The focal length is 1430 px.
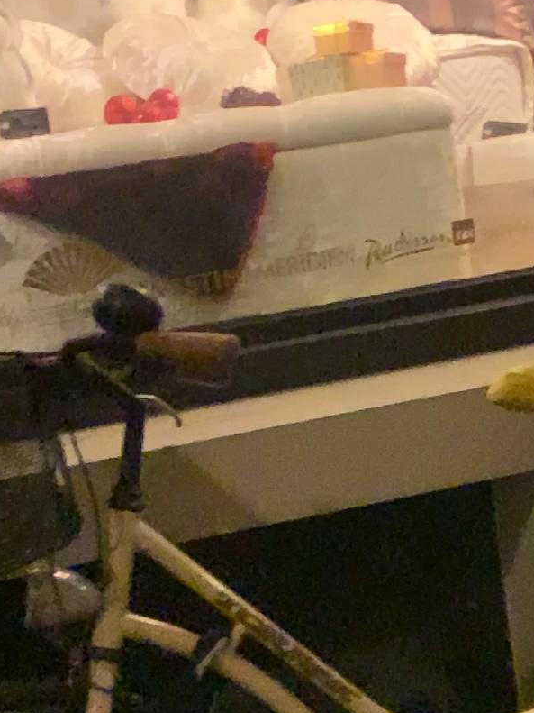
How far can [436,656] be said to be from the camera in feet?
7.94

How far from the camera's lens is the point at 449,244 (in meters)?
2.45

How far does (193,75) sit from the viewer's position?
2.32m

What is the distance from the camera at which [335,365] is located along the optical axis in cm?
226

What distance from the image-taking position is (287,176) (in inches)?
93.8

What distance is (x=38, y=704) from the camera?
5.95 feet

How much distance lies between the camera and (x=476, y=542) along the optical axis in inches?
92.0

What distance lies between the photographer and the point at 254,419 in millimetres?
2071

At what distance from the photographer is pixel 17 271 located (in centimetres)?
224
